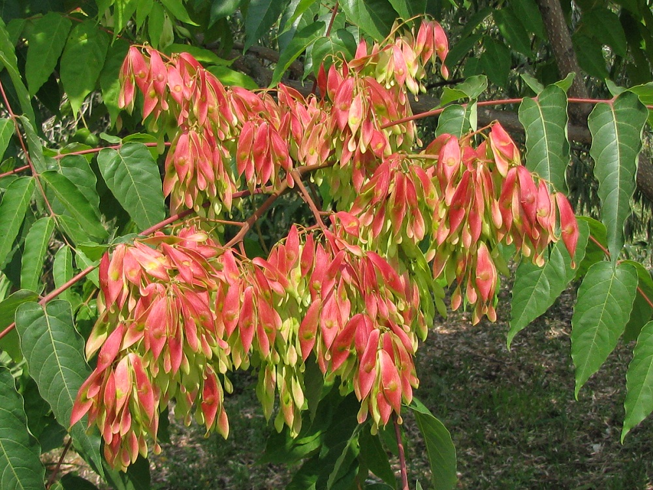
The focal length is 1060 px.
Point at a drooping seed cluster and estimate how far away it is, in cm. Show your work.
Pixel: (315, 268)
Edges: (76, 401), (499, 127)
Span in pixels = √((499 - 76)² + (401 - 127)²) = 504 px
True span ≈ 32.2 cm
Distance = focal length × true span / span in pixels = 1060 × 32.2 / 504 = 67.7 cm
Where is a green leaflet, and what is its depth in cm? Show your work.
Pixel: (57, 365)
Edges: (35, 302), (100, 473)
Span in pixels = √((100 - 35)² + (473 - 302)²) = 183 px
True span ≈ 12.0 cm
Distance = focal length × true span / span in pixels = 1060 × 12.0 / 183 = 69.5 cm
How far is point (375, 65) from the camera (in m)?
0.833
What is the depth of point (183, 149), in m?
0.753
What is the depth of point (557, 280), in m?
0.781
